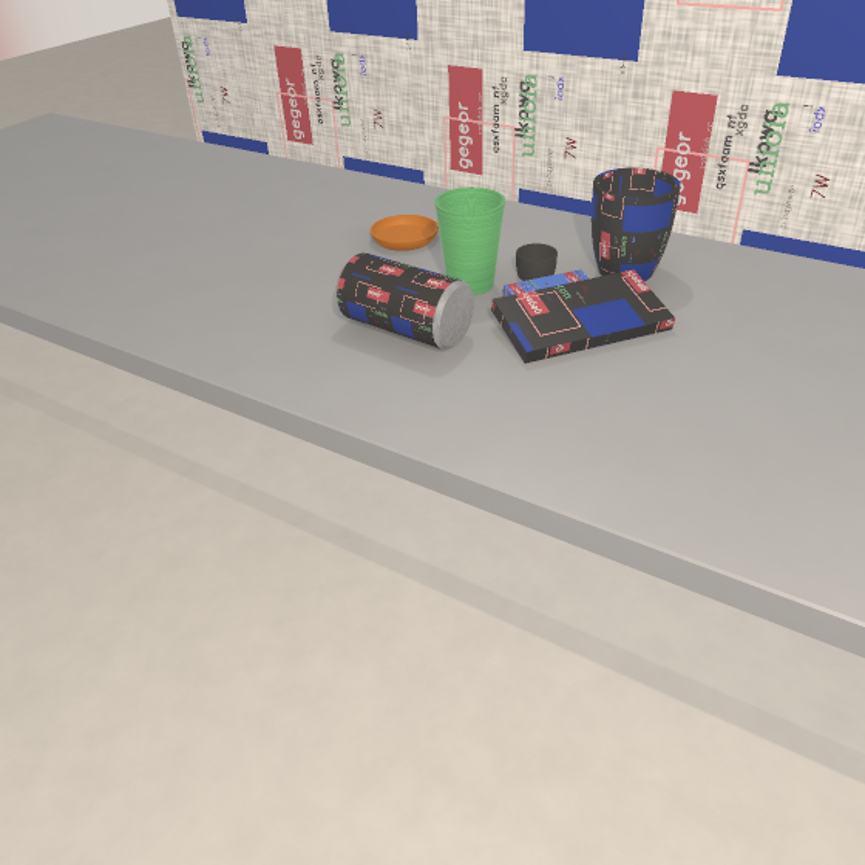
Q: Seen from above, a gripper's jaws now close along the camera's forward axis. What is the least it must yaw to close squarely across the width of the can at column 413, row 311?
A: 35 deg
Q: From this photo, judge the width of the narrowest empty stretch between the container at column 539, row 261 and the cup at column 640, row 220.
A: 0.038 m
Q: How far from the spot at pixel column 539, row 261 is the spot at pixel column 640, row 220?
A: 0.109 m
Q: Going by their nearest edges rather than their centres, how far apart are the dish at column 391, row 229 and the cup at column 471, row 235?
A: 0.076 m
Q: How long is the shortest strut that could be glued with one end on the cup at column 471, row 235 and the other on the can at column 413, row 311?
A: 0.051 m
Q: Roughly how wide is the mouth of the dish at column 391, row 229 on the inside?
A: 0.078 m
